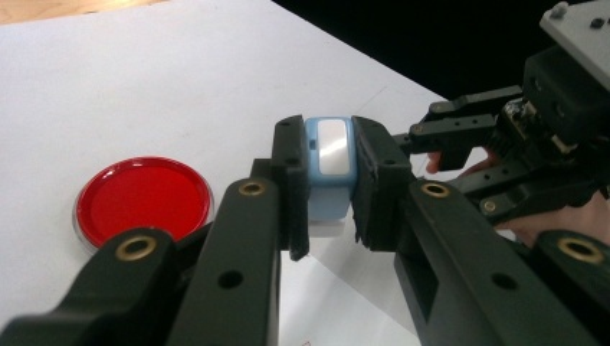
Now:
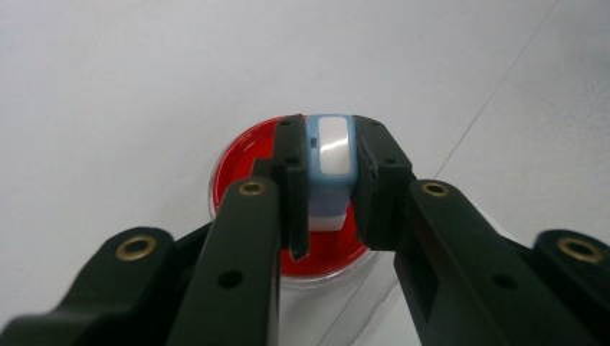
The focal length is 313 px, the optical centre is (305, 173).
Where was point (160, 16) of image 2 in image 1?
[65, 82]
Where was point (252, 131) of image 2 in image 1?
[118, 164]
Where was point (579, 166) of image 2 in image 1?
hidden
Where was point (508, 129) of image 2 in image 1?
hidden
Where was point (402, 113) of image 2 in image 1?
[240, 163]
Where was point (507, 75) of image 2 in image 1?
hidden
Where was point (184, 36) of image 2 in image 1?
[83, 98]
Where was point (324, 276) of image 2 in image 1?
hidden
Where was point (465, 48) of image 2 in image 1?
hidden
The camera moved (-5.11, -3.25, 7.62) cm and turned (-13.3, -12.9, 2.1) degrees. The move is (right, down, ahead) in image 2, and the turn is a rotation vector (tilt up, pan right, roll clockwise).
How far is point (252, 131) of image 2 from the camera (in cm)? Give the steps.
Match in image 1: (118, 164)
Lens distortion: small
With the camera's turn undone = (118, 164) rotated by (13.3, 12.9, -2.1) degrees = (198, 99)
Parallax in x = 198 - 252 = -54 px
Pixels from centre = 198 - 305 = -107 px
Depth = (focal length * move right - pixels from centre * move ahead) / parallax = (313 * (-5.11) - (-107) * 7.62) / (-54) = (-1599.43 - (-815.34)) / (-54) = -784.09 / (-54) = 14.5 cm
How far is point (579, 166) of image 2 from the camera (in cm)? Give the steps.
Match in image 1: hidden, so can't triangulate
Depth: about 17.0 cm
